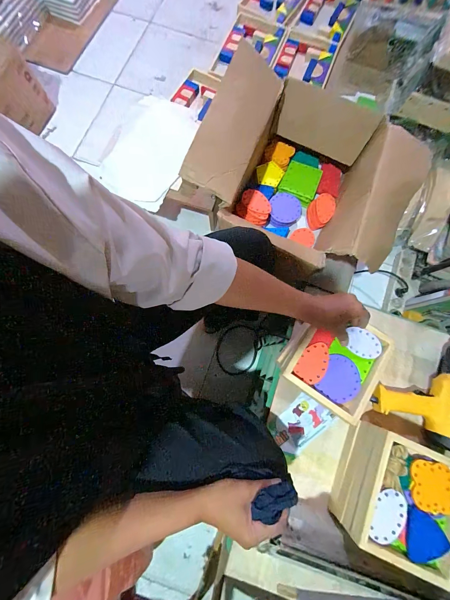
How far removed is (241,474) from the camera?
0.386 m

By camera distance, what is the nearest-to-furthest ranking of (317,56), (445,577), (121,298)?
(121,298) → (445,577) → (317,56)

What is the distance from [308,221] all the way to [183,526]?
70.1 centimetres

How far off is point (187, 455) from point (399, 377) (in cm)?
49.4

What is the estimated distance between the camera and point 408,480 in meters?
0.434

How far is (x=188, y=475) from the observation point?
39.8 cm

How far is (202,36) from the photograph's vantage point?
1.276 metres

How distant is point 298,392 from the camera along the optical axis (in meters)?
0.558

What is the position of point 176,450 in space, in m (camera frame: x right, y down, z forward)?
(-0.082, 0.253, 0.429)

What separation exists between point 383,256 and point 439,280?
0.539 m

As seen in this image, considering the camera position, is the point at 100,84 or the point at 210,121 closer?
the point at 210,121

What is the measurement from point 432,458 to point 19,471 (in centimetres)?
65.4

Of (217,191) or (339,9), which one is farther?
(339,9)

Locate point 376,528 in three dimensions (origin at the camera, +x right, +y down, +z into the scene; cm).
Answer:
(25.1, 37.8, 42.1)

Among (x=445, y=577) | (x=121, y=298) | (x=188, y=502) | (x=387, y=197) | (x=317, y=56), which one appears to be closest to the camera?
(x=121, y=298)

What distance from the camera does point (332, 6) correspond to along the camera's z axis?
1176mm

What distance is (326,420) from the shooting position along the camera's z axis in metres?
0.555

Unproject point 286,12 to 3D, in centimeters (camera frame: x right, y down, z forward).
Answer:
(29.1, -136.4, 120.8)

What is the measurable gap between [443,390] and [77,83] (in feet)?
5.928

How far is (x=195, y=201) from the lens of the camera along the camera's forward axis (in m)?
0.857

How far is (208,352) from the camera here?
2.933ft

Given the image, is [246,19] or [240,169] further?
[246,19]

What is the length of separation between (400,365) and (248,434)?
1.290 feet
